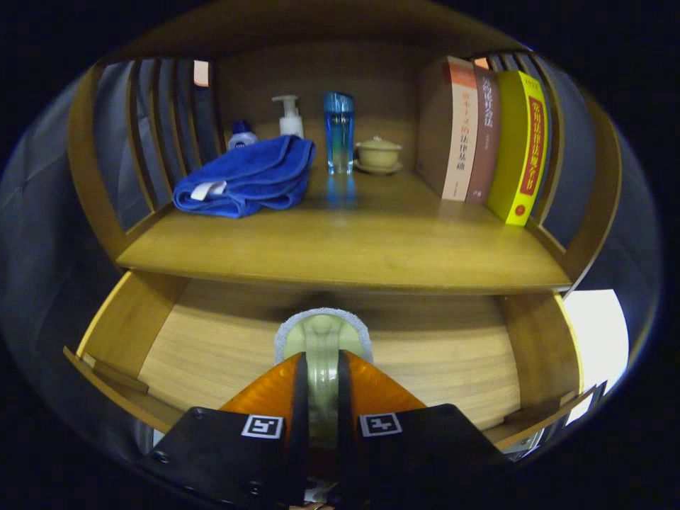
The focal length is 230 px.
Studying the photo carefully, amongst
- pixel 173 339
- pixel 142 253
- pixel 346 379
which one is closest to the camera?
pixel 346 379

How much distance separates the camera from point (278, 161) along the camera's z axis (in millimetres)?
264

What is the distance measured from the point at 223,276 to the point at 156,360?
20.1 cm

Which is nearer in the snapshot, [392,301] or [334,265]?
[334,265]

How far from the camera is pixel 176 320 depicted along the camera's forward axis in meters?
0.26

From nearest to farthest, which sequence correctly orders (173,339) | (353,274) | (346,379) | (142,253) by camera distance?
(346,379), (353,274), (142,253), (173,339)

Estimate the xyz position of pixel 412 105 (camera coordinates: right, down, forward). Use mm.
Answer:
(155, -346, 359)

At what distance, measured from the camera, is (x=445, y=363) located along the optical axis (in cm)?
22.7

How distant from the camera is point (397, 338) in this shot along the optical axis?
256mm

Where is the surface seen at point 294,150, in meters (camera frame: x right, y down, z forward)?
(-0.061, -0.169, 0.291)

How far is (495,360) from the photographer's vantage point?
22.1cm

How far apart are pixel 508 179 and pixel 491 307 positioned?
0.697ft

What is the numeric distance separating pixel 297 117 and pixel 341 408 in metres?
0.48

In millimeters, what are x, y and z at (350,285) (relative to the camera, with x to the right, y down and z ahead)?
(9, 26, 176)

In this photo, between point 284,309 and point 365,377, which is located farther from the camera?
point 284,309

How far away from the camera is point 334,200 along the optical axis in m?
0.30

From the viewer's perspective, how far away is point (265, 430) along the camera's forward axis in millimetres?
52

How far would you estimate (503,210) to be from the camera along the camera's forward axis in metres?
0.26

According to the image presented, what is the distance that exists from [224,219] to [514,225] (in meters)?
0.39

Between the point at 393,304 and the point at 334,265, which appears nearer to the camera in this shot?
the point at 334,265

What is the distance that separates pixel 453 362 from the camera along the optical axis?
0.742ft

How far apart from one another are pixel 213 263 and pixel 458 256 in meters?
0.23

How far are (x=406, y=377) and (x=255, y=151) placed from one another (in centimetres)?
37.4
